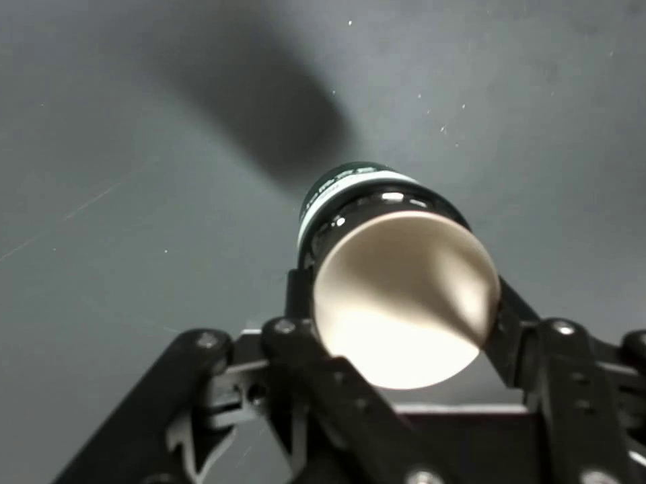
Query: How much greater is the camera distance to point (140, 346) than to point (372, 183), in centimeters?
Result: 18.3
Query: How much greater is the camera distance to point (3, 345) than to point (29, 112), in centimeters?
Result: 6.9
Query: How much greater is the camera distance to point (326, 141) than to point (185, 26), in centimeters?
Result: 4.4
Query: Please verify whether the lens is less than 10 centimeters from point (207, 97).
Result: no
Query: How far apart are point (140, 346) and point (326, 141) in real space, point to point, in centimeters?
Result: 20.3
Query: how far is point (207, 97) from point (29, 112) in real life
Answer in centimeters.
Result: 9.9
